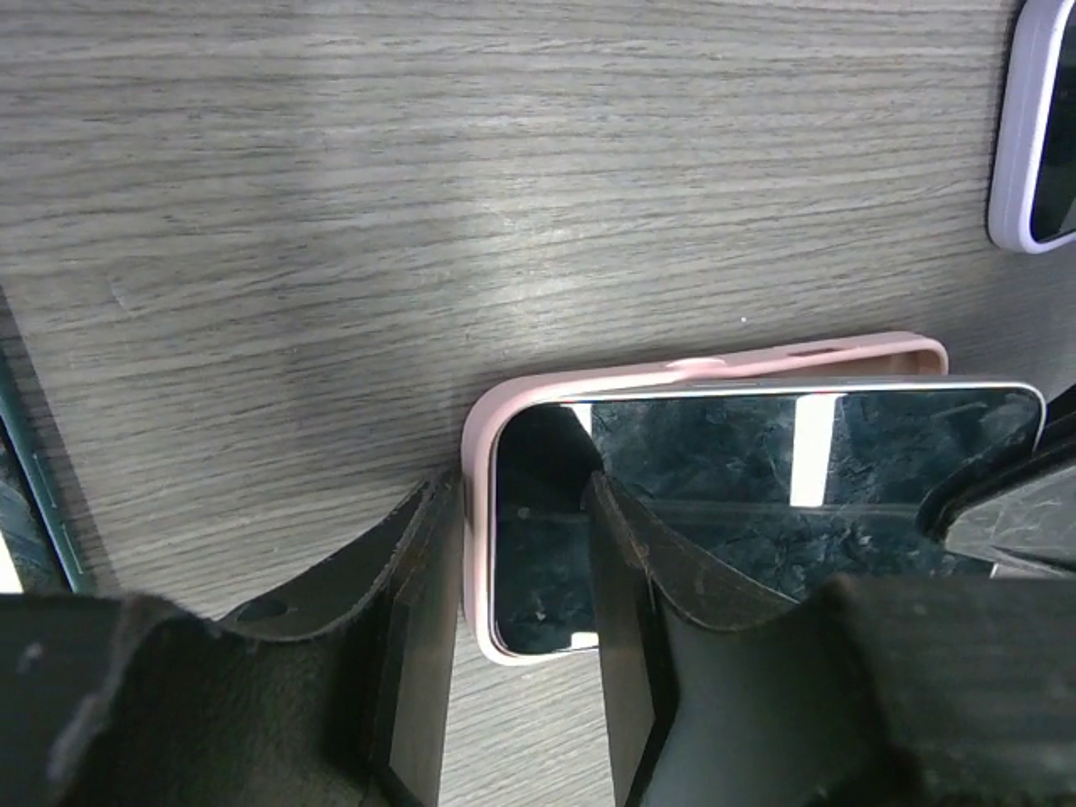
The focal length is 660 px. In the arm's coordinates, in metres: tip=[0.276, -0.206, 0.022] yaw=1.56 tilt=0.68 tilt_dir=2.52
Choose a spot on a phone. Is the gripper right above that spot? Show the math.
Phone: pixel (1033, 192)
Spot straight below the gripper: (524, 487)
Gap right in the image ≈ 0.156 m
Gap up in the image ≈ 0.064 m
Image right, in the arm's axes = (cos(yaw), sin(yaw)) = (cos(1.56), sin(1.56)) = (0.011, 1.000)
Image up, in the arm's axes = (-sin(yaw), cos(yaw)) = (-1.000, 0.011)
Move = gap right * image right + gap up * image up = 0.156 * (0.011, 1.000) + 0.064 * (-1.000, 0.011) = (-0.062, 0.157) m
Target = tip + move = (0.276, -0.206) + (-0.062, 0.157) = (0.214, -0.049) m
Distance to move = sqrt((-0.062)^2 + 0.157^2) = 0.169 m
Lined up (within 0.02 m)? 0.169 >= 0.02, so no
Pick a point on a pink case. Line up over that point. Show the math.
Pink case: pixel (880, 353)
Spot straight below the gripper: (524, 487)
Gap right in the image ≈ 0.105 m
Gap up in the image ≈ 0.021 m
Image right, in the arm's axes = (cos(yaw), sin(yaw)) = (cos(1.56), sin(1.56)) = (0.011, 1.000)
Image up, in the arm's axes = (-sin(yaw), cos(yaw)) = (-1.000, 0.011)
Move = gap right * image right + gap up * image up = 0.105 * (0.011, 1.000) + 0.021 * (-1.000, 0.011) = (-0.020, 0.105) m
Target = tip + move = (0.276, -0.206) + (-0.020, 0.105) = (0.256, -0.101) m
Distance to move = sqrt((-0.020)^2 + 0.105^2) = 0.107 m
Lined up before moving (within 0.02 m)? 0.107 >= 0.02, so no
